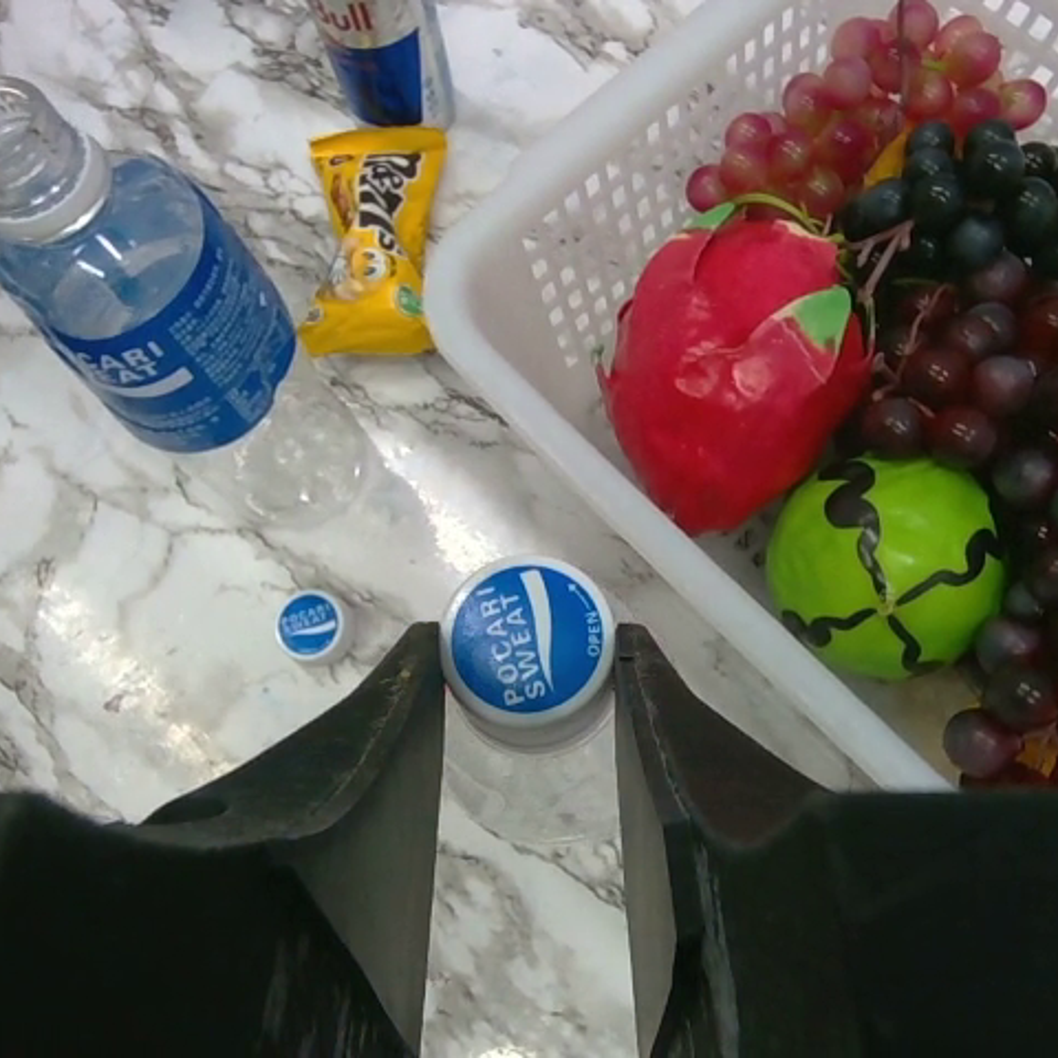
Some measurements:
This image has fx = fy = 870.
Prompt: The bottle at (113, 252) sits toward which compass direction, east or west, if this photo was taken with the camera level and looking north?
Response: west

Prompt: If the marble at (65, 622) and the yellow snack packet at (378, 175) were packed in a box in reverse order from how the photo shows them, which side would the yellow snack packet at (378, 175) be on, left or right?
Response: left

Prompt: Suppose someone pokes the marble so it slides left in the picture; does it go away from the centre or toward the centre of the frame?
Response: away from the centre

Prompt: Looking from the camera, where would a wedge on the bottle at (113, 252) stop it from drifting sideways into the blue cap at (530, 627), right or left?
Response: right

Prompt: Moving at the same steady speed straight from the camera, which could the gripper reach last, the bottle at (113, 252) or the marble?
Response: the marble

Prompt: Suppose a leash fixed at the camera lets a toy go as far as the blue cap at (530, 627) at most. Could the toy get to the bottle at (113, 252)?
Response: no

